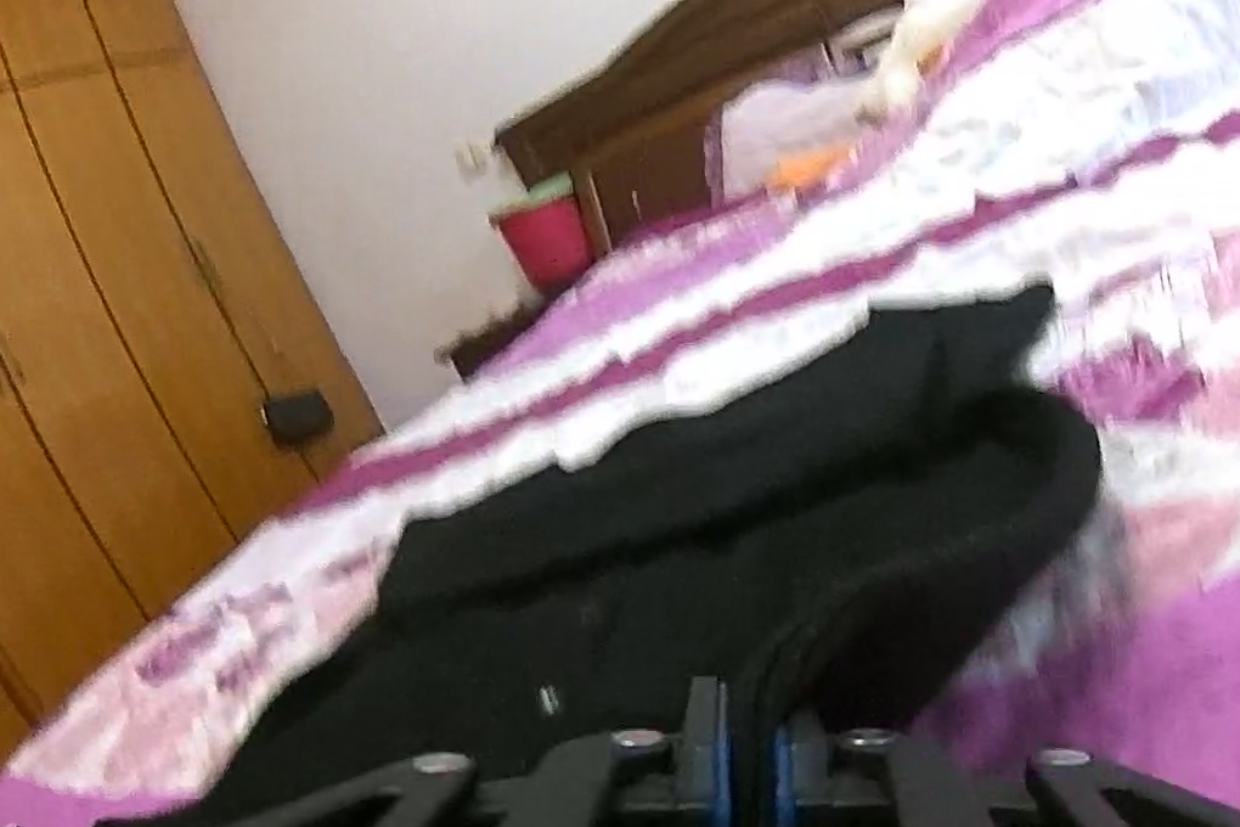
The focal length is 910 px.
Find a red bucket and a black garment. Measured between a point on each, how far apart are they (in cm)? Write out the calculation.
Red bucket: pixel (545, 236), depth: about 232.2 cm
Black garment: pixel (829, 538), depth: about 34.3 cm
Offset in the image plane: about 87.1 cm
Depth offset = 232.2 - 34.3 = 197.9 cm
Straight-line distance = sqrt(offset in the image plane^2 + depth offset^2) = sqrt(87.1^2 + 197.9^2) = 216.2 cm
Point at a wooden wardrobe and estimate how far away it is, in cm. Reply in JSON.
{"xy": [39, 297], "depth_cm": 182.9}
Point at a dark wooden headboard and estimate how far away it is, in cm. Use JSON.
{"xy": [626, 127], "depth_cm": 230.8}
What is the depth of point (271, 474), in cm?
245.6
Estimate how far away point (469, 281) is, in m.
2.685
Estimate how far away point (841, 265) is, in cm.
84.7
